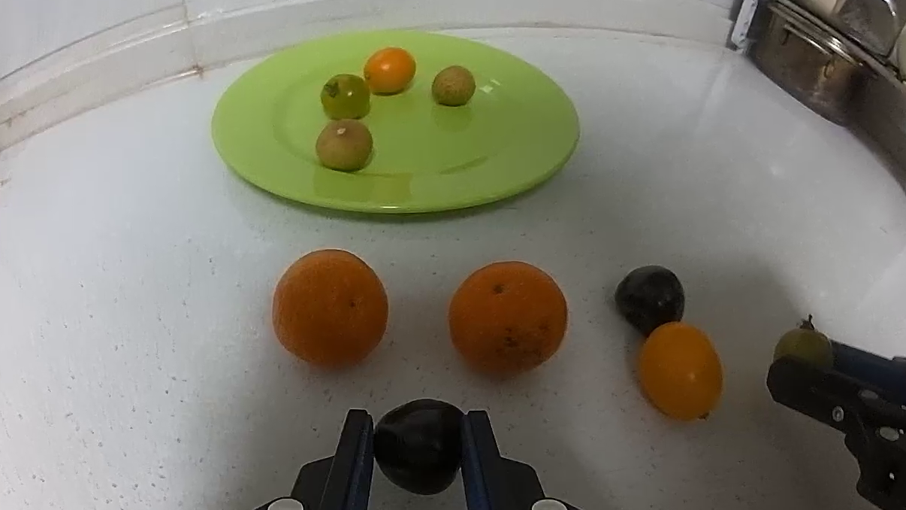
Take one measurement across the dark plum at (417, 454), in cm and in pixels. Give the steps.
Actual size ~ 2.5 cm
Edge pixels: (417, 494), (418, 399)
Size in pixels = sqrt((418 - 417)**2 + (494 - 399)**2) = 95 px
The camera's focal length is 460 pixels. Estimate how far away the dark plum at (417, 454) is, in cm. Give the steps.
Depth = focal length * actual size / size in pixels = 460 * 2.5 / 95 = 12.1 cm
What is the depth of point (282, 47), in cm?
33.2
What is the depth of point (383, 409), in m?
0.15
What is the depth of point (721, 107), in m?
0.34
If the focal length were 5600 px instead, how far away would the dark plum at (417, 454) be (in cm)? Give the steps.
Depth = focal length * actual size / size in pixels = 5600 * 2.5 / 95 = 147.4 cm
